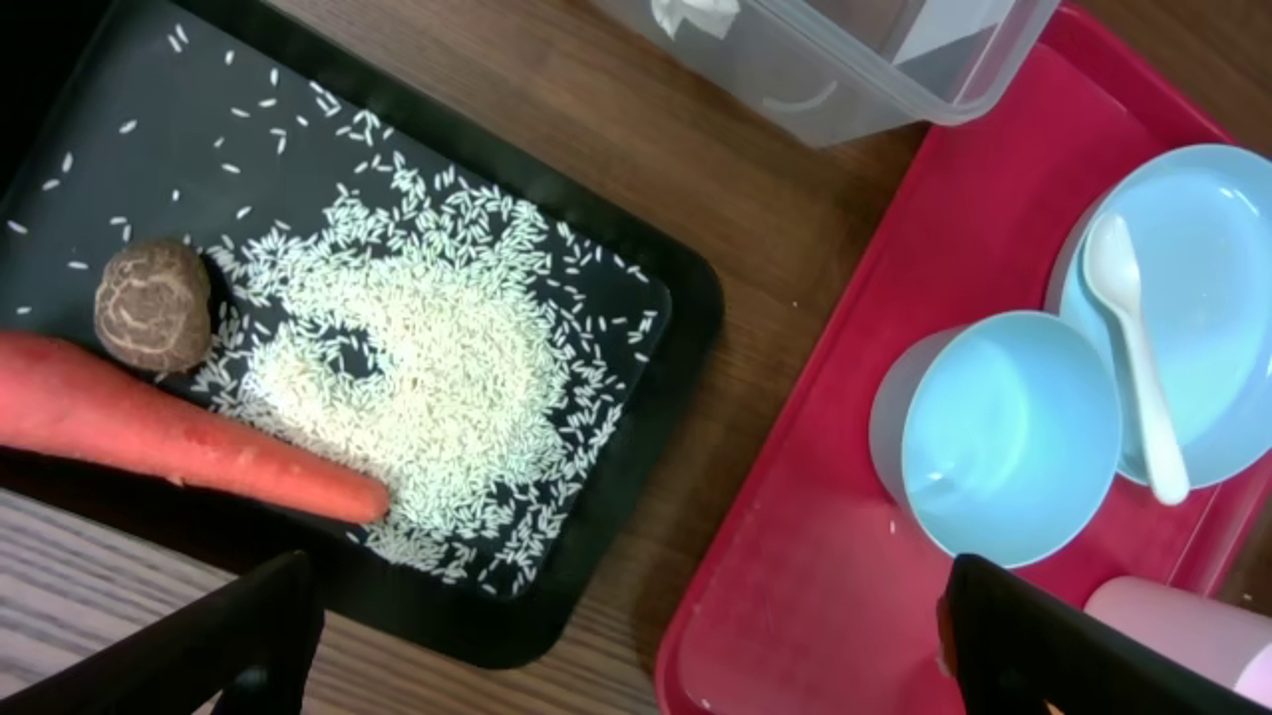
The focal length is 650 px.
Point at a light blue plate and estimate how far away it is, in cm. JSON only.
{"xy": [1195, 199], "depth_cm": 35.6}
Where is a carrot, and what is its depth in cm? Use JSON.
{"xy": [86, 416], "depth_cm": 22.1}
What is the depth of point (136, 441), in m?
0.228
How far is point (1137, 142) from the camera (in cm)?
34.8
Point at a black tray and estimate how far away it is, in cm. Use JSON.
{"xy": [497, 634], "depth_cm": 28.4}
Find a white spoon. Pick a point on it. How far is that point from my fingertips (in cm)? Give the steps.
Where the fingertips would meet: at (630, 587), depth ~ 9.5 cm
White spoon: at (1110, 267), depth ~ 33.2 cm
Ahead = object depth - fingertip depth = 33.2 - 9.5 = 23.7 cm
Right of the fingertips ~ 24.7 cm
Down from the fingertips ~ -8.2 cm
Straight-line distance = sqrt(ahead**2 + right**2 + down**2) = sqrt(23.7**2 + 24.7**2 + (-8.2)**2) = 35.2 cm
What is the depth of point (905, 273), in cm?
32.3
